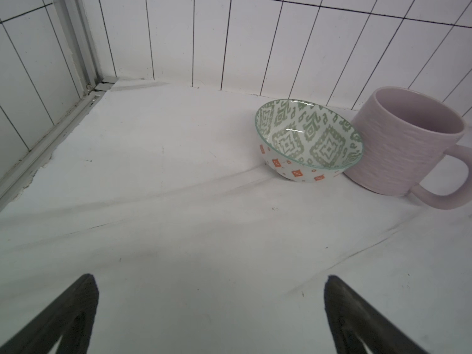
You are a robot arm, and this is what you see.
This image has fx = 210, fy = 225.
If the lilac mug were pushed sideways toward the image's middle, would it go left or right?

left

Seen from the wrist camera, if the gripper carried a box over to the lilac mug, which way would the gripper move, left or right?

right

